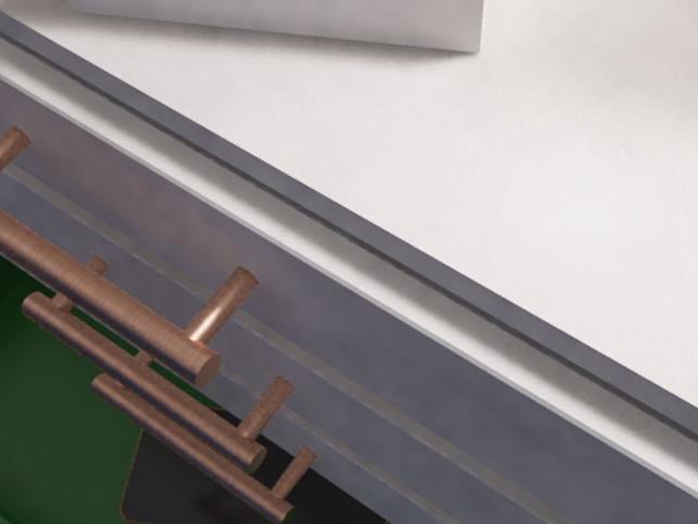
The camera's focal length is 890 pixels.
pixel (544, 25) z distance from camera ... 24 cm
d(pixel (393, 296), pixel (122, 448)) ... 37 cm
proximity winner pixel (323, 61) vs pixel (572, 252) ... Pixel (572, 252)
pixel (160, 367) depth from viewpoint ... 57 cm
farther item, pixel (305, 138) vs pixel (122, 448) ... Pixel (122, 448)
